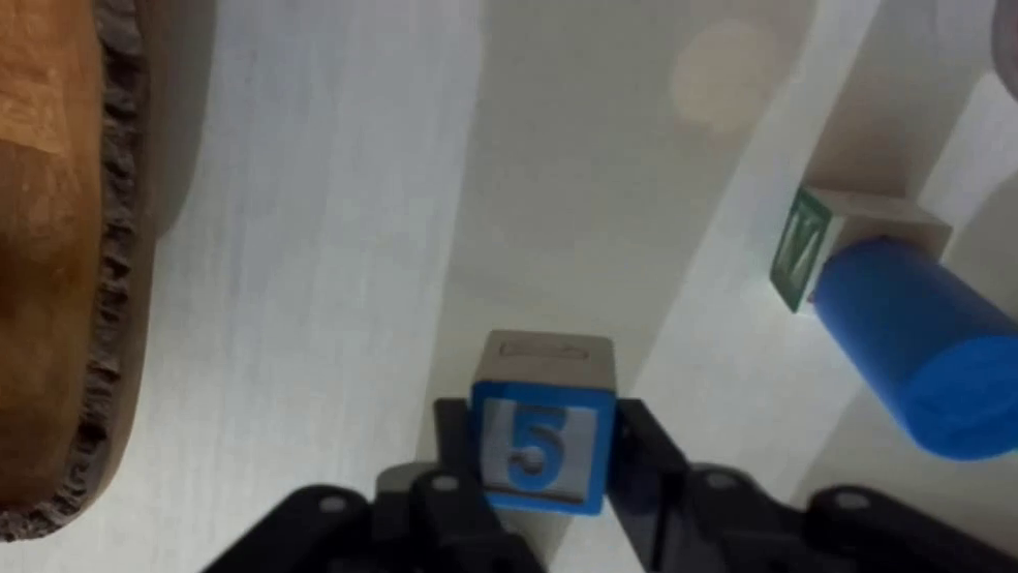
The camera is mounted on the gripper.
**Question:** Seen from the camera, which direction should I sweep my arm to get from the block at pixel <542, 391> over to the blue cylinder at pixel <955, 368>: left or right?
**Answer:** right

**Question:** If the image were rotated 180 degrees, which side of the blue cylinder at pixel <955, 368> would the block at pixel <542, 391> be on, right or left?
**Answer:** right

